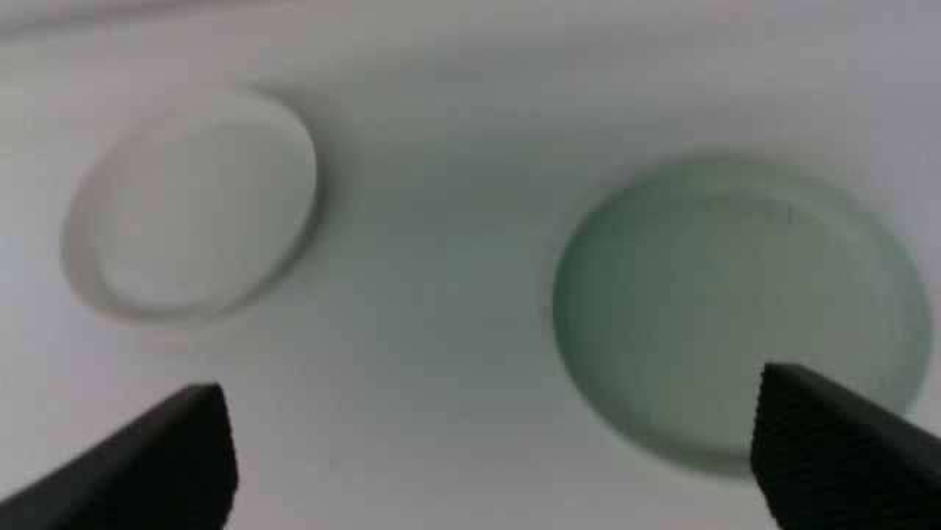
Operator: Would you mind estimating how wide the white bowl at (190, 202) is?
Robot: 18.9 cm.
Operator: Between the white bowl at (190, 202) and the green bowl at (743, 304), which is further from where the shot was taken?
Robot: The white bowl.
